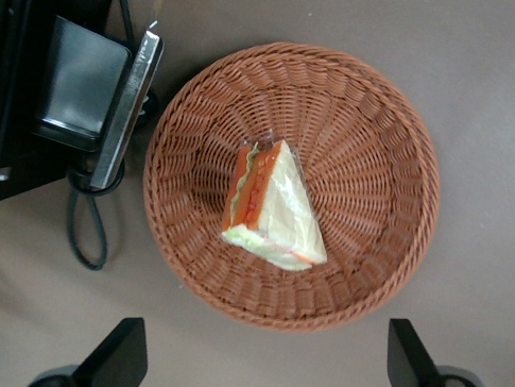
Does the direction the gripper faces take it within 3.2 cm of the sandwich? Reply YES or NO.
YES
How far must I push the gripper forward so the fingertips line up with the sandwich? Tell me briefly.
Still 18.1 cm.
